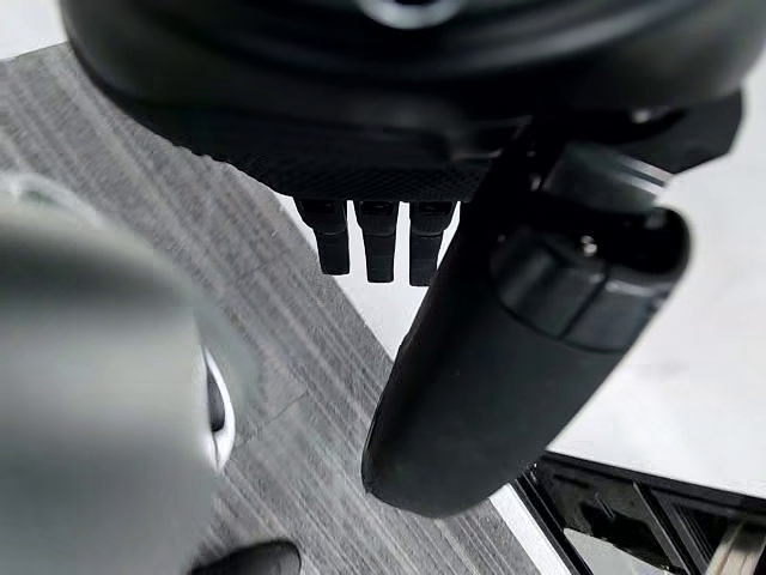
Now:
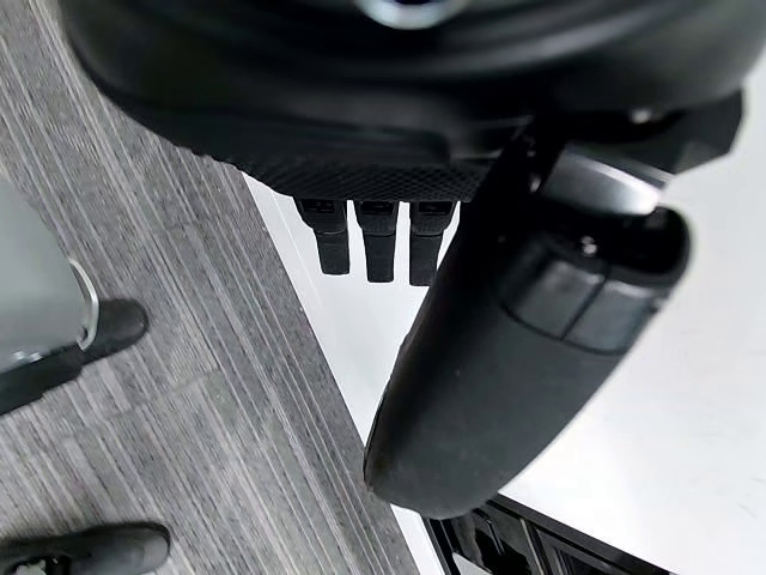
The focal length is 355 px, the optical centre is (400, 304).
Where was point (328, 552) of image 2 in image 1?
[438, 545]
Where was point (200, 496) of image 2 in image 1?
[316, 510]
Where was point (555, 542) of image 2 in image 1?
[673, 498]
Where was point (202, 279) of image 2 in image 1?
[277, 316]
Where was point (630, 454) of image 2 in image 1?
[738, 402]
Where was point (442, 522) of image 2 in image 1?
[543, 501]
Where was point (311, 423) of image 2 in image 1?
hidden
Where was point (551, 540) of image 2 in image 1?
[668, 498]
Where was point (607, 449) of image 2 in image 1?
[714, 402]
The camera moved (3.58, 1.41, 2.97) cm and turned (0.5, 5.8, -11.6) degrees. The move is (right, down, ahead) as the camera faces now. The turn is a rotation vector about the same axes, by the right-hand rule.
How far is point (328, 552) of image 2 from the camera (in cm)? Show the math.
Same point in image 1: (438, 545)
Lens distortion: small
Corrected for the turn = (438, 545) rotated by (-0.5, -5.8, 11.6) degrees = (352, 549)
Parallax in x = 352 − 328 = 24 px
Pixels from centre = 352 − 400 = -48 px
Depth = (focal length × move right − pixels from centre × move ahead) / parallax = (355 × 3.58 − (-48) × 2.97) / 24 = (1270.9 − (-142.56)) / 24 = 1413.46 / 24 = 58.9 cm
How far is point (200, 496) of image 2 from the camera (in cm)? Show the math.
Same point in image 1: (316, 510)
Lens distortion: small
Corrected for the turn = (316, 510) rotated by (-0.5, -5.8, 11.6) degrees = (234, 496)
Parallax in x = 234 − 200 = 34 px
Pixels from centre = 234 − 400 = -166 px
Depth = (focal length × move right − pixels from centre × move ahead) / parallax = (355 × 3.58 − (-166) × 2.97) / 34 = (1270.9 − (-493.02)) / 34 = 1763.92 / 34 = 51.9 cm
